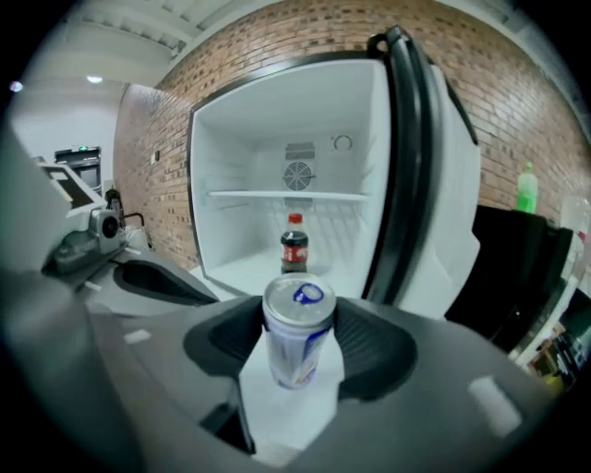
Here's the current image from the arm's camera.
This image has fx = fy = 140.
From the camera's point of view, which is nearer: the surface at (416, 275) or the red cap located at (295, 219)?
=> The surface at (416, 275)
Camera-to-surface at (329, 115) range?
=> Approx. 25.8 cm
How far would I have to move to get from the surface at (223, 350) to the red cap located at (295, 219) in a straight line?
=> Approx. 24.1 cm
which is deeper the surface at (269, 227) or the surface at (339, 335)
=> The surface at (269, 227)
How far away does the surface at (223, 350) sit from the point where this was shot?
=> Approx. 5.0 cm
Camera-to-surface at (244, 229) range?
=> Approx. 44.8 cm
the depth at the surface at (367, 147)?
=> Approx. 21.3 cm
